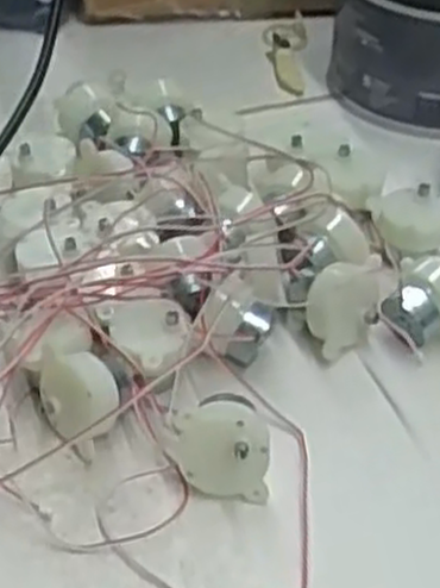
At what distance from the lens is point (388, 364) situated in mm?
393

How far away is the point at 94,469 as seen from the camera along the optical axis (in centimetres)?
34.4

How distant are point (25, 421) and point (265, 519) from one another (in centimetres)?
10.2

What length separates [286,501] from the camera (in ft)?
1.101

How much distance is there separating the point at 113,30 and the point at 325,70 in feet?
0.456

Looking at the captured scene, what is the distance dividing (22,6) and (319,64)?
0.610 feet

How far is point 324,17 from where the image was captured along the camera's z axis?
0.632 metres

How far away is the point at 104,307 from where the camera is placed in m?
0.372

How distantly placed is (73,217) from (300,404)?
0.131m

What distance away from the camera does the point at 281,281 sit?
1.287ft

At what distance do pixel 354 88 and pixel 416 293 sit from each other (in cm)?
19.2

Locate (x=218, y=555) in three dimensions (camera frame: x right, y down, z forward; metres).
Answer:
(0.000, 0.089, 0.317)

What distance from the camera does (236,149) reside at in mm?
467

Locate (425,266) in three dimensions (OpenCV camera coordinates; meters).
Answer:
(0.082, -0.010, 0.396)

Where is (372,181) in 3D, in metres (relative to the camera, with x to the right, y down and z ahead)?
(0.068, -0.048, 0.448)

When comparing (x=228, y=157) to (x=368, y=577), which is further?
(x=228, y=157)

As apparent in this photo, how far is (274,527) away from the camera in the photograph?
1.071 ft

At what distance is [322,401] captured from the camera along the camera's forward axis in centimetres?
37.8

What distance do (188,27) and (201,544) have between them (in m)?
0.398
